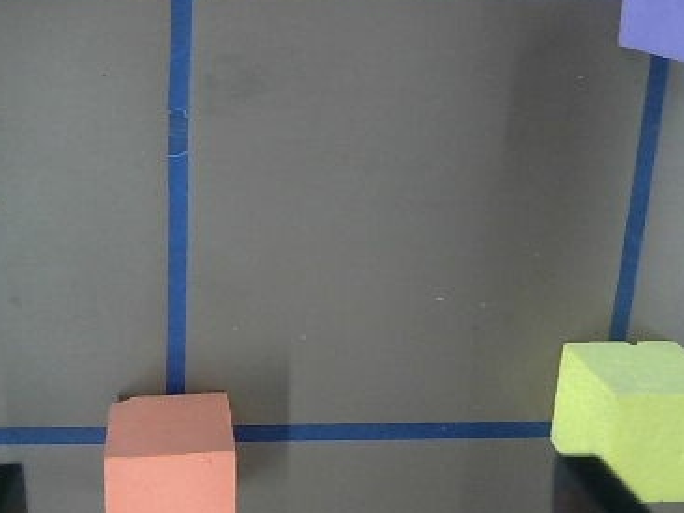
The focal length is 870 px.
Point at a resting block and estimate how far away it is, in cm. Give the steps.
Location: (168, 446)
Edges: (105, 480), (233, 480)
Size in the image = 233 - 105 = 128 px
Real size ≈ 6.0 cm
Distance from the camera = focal length · real size / size in the image = 870 · 6.0 / 128 = 40.8 cm
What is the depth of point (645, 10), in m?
0.397
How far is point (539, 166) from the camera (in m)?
0.439
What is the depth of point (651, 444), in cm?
41.1
